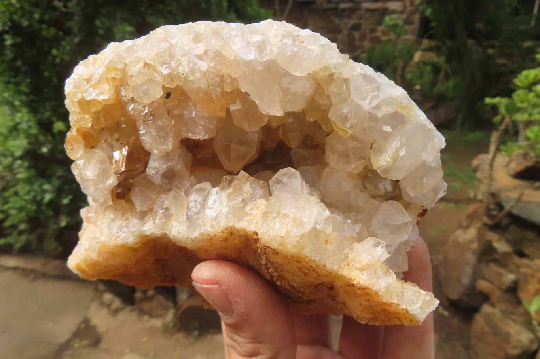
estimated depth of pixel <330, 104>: 160 mm
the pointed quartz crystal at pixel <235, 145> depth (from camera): 169 mm
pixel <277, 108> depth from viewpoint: 155 mm
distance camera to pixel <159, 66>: 156 mm
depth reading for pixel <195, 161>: 181 mm
